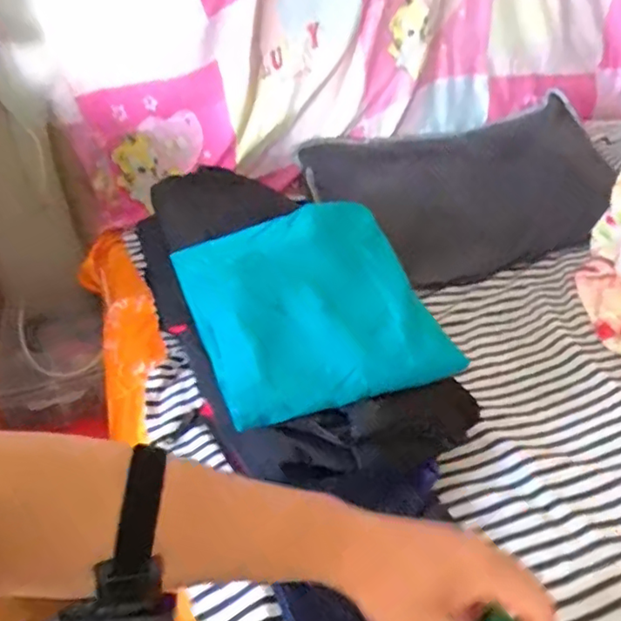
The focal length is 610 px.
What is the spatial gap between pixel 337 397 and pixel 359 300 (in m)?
0.139

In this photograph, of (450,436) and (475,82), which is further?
(475,82)

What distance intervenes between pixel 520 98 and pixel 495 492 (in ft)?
3.221

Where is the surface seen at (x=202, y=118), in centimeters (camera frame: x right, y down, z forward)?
(-19.3, -34.2, 108.8)

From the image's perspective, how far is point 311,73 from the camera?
44.75 inches

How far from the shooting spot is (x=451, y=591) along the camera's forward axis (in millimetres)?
371

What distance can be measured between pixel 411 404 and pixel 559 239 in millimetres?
640

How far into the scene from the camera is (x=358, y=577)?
372 mm

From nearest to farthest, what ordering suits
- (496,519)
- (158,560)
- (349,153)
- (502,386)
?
(158,560)
(496,519)
(502,386)
(349,153)

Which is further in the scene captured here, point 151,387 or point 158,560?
point 151,387

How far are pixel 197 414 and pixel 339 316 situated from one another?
224 mm

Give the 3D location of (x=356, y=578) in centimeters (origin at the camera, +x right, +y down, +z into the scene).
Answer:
(2.8, 16.5, 37.2)

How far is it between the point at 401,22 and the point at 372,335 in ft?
2.430

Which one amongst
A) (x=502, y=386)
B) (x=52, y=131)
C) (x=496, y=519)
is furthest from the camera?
(x=52, y=131)

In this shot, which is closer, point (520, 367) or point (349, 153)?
point (520, 367)

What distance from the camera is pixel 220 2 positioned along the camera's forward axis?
1.080 m

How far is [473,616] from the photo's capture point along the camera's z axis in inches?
14.50

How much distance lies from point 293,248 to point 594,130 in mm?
980

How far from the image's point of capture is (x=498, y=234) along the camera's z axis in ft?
3.769

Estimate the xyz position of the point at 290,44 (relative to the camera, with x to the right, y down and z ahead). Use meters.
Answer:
(-0.036, -0.474, 1.089)

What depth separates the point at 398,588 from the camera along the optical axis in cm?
37.5

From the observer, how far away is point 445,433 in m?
0.658

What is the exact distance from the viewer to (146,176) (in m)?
1.087
